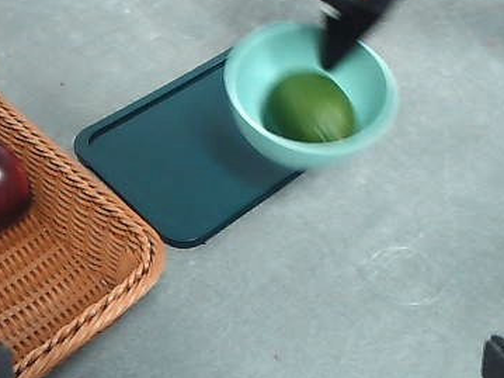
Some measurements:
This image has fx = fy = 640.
### Estimate the straight-line distance from the gripper tips to the dark tray near (177, 155). Give it in millimeters. A rough figure will do.
424mm

